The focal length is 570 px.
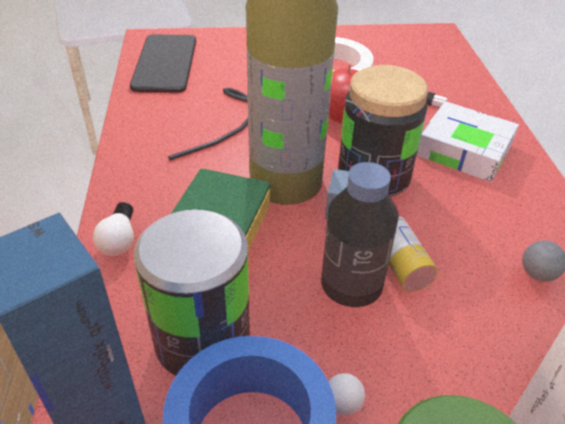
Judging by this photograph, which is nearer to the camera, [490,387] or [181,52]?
[490,387]

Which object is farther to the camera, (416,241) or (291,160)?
(291,160)

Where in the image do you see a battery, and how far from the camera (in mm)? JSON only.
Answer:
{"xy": [410, 260], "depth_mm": 472}

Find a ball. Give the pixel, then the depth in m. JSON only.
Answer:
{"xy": [347, 393], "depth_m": 0.387}

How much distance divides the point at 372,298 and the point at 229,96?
34.6 cm

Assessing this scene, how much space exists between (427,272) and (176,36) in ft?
1.717

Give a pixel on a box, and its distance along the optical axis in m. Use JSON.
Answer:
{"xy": [467, 140], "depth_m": 0.601}

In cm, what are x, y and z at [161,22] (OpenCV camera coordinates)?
(-40.5, -63.2, 190.1)

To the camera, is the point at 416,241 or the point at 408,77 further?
the point at 408,77

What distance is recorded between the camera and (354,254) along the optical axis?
431 mm

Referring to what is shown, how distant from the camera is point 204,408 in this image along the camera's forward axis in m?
0.393

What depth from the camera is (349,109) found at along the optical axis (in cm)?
52.6

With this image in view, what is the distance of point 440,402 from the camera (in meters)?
0.262

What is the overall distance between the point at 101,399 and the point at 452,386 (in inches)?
10.13

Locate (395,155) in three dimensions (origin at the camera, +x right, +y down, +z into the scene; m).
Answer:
(0.106, -0.053, 0.531)

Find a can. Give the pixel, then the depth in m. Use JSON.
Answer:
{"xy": [192, 283], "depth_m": 0.347}

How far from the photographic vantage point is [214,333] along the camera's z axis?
1.253 ft

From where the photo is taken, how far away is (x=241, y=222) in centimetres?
50.1

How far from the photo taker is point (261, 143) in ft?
1.720

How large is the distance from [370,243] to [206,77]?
16.20 inches

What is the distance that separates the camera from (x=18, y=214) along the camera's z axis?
6.148ft
